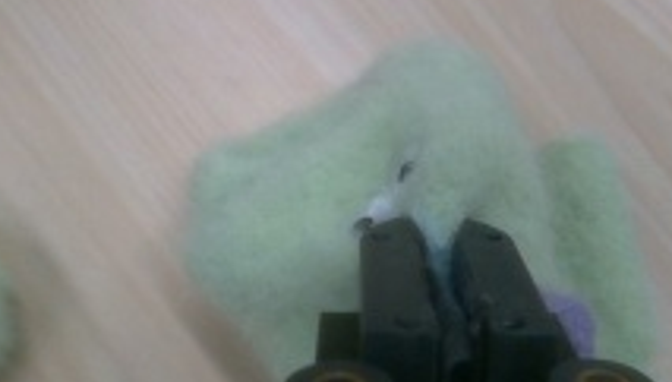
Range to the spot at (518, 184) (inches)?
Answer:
Around 5.0 inches
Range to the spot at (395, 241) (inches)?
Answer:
Around 3.7 inches
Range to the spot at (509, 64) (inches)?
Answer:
Around 6.4 inches
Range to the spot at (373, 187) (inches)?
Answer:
Around 4.9 inches
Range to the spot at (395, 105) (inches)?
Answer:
Around 5.1 inches
